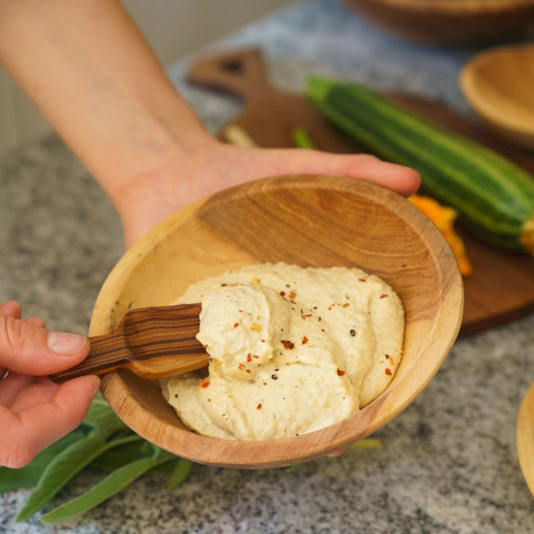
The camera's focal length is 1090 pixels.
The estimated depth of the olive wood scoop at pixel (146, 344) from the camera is 49.4 cm.
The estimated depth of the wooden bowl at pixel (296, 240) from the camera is 55.6 cm.
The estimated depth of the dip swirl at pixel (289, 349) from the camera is 49.8 cm.
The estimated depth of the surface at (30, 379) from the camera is 50.2 cm.
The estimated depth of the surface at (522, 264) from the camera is 67.8 cm.
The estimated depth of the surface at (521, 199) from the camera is 68.1 cm.
